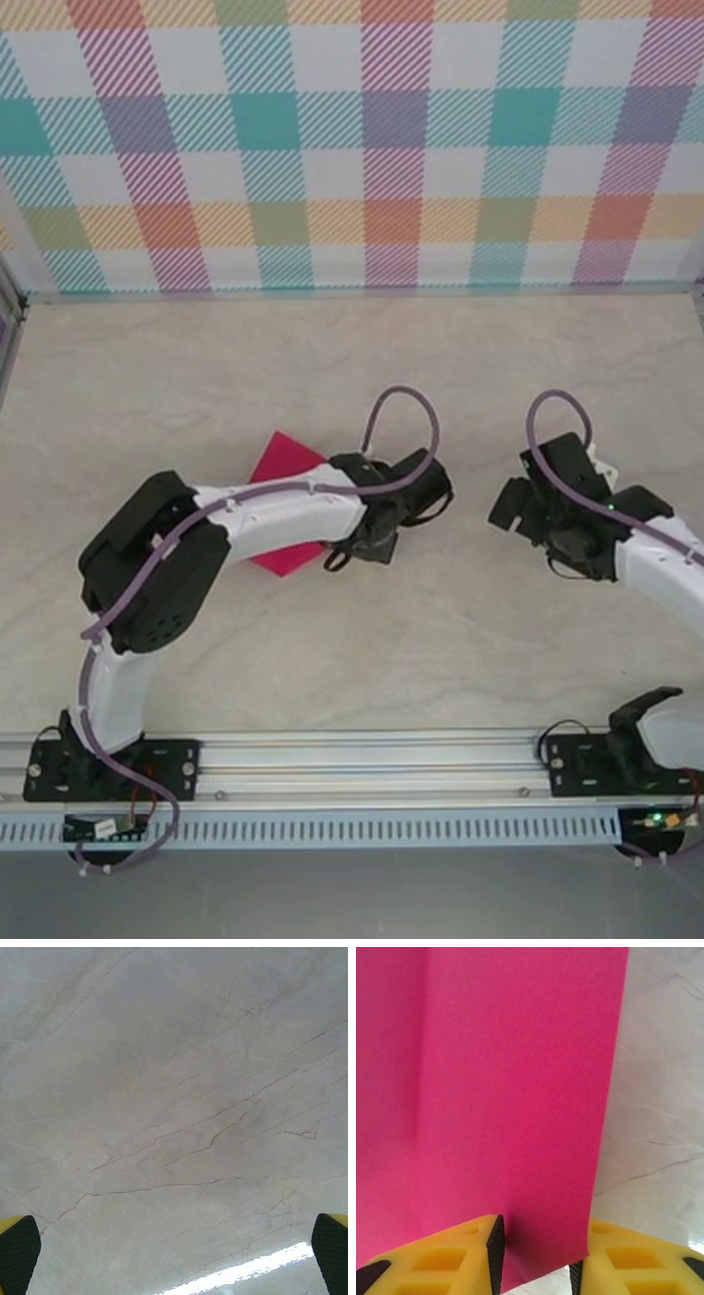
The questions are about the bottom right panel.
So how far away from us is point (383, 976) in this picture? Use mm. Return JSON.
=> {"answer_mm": 121}
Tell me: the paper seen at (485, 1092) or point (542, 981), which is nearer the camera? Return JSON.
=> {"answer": "point (542, 981)"}
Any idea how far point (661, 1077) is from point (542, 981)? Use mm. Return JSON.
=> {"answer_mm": 52}
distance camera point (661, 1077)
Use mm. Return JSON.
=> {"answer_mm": 97}
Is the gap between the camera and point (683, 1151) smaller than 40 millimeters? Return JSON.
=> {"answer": false}
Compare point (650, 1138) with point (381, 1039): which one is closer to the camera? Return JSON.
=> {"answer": "point (650, 1138)"}
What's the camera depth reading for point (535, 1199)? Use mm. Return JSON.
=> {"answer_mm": 99}
